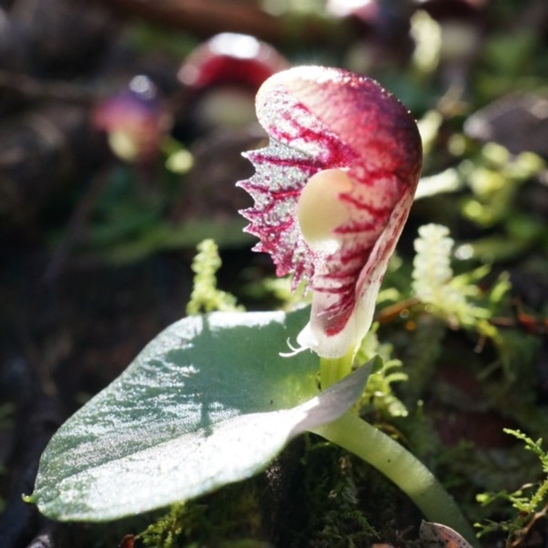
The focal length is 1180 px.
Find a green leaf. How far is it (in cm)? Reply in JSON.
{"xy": [188, 416], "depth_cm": 8.5}
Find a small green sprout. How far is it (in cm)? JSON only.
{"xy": [209, 283], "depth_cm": 10.4}
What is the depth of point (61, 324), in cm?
13.5
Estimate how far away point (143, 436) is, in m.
0.083
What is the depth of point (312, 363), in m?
0.090
